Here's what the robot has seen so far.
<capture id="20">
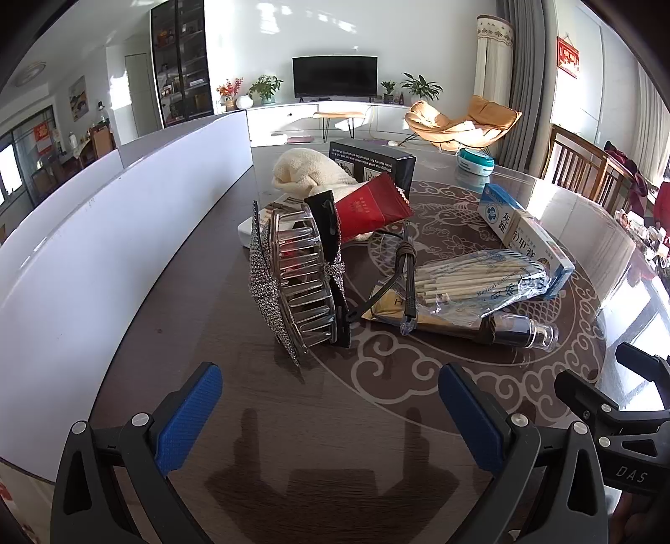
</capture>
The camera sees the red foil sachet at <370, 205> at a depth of 15.3 centimetres.
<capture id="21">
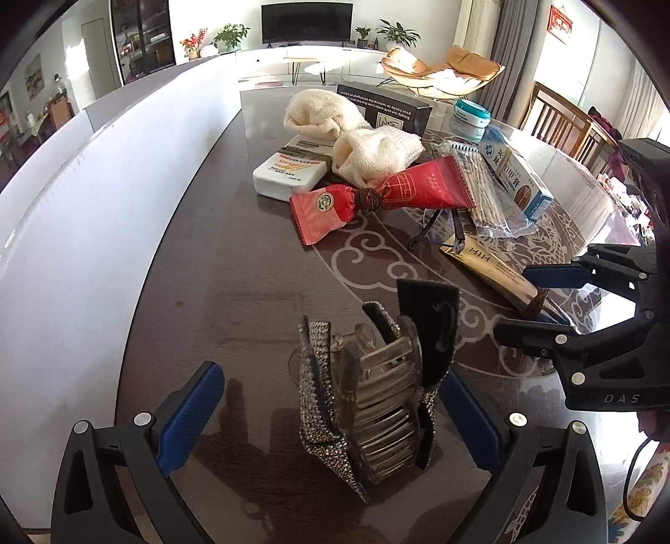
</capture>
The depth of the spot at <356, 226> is 17.1 centimetres.
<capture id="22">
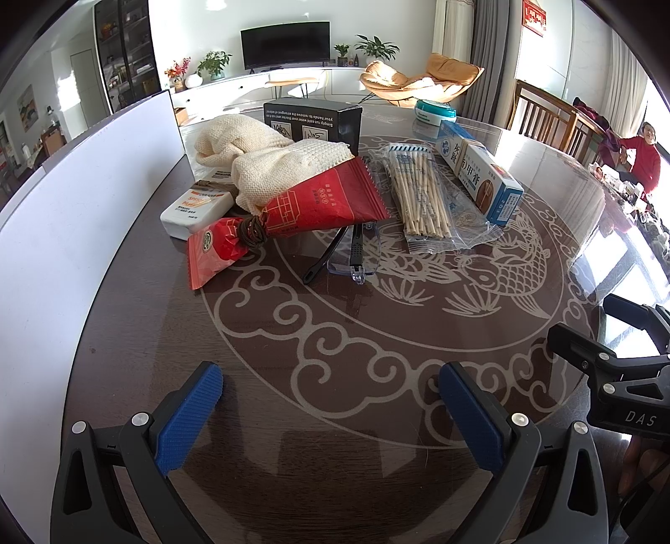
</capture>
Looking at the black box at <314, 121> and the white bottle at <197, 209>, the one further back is the black box.
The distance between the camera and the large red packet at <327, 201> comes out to 12.6 centimetres.
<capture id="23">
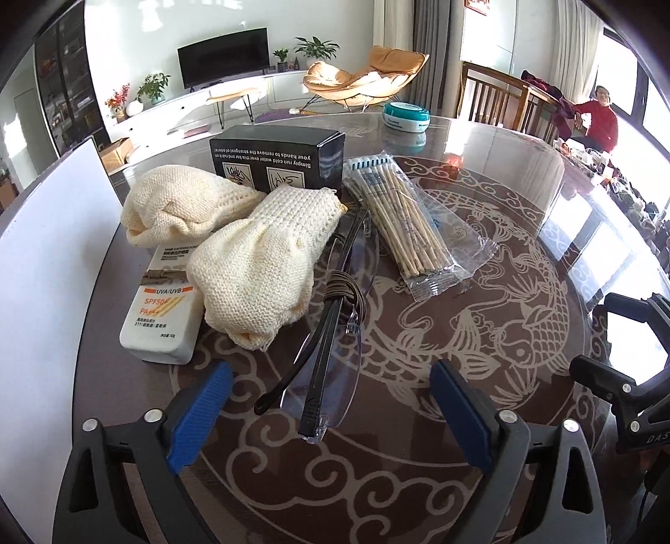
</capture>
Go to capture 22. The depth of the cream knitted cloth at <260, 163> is 15.3 centimetres.
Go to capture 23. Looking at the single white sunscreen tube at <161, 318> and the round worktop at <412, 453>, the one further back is the single white sunscreen tube.
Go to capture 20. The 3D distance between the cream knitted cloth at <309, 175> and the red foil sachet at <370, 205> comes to 8.8 centimetres.
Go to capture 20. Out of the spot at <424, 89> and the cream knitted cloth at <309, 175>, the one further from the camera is the spot at <424, 89>.
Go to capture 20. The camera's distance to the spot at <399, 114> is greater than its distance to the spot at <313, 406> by 198.4 centimetres.
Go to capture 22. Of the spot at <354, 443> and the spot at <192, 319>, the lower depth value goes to the spot at <354, 443>.
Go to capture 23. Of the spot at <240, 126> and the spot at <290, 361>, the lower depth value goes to the spot at <290, 361>.
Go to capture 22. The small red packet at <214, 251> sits 14.2 centimetres from the camera.
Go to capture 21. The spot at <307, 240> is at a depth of 15.8 centimetres.
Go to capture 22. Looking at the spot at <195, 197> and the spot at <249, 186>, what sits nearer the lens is the spot at <249, 186>.
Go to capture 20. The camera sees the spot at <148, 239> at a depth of 17.7 centimetres.
